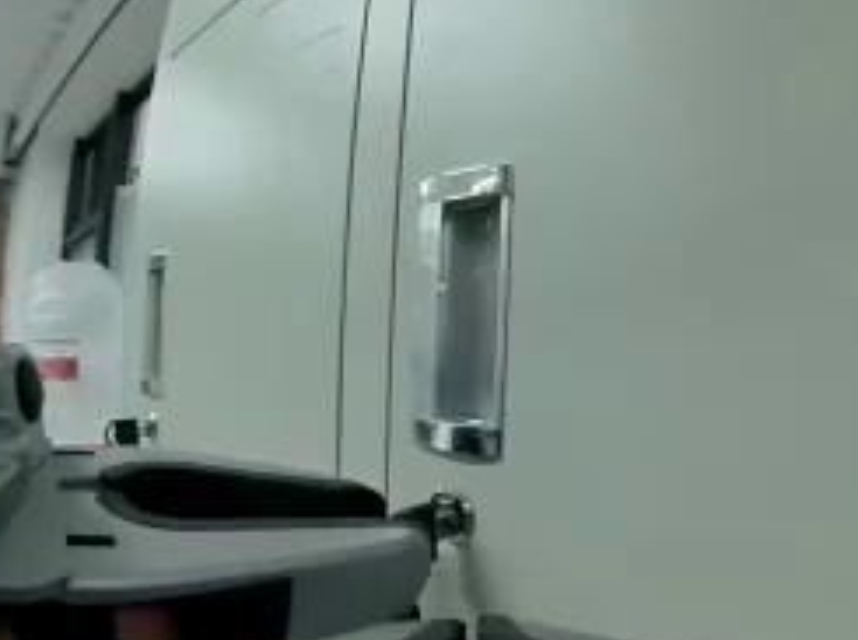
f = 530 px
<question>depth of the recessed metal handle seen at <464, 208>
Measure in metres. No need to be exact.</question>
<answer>0.20 metres.</answer>
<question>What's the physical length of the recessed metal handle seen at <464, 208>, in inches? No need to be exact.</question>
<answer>4 inches.</answer>
